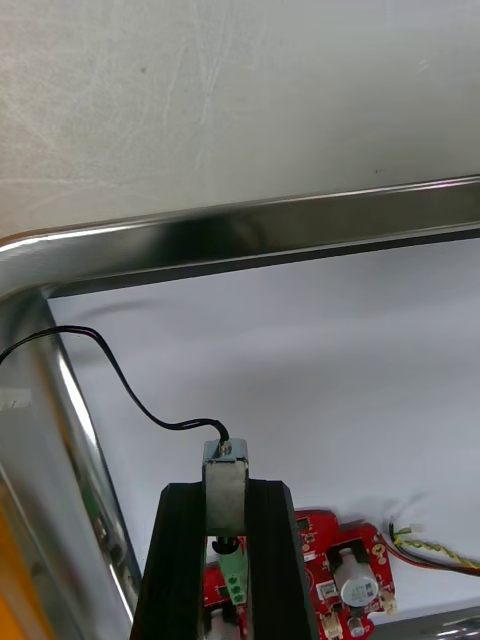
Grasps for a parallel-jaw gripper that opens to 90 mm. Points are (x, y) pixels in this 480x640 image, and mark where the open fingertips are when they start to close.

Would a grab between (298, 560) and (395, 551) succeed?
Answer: Yes

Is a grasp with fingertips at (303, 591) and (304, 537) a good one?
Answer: No

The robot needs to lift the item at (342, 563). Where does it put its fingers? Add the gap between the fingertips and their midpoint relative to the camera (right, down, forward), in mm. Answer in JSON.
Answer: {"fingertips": [[306, 575], [390, 544]], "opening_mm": 39, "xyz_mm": [51, 109, 169]}

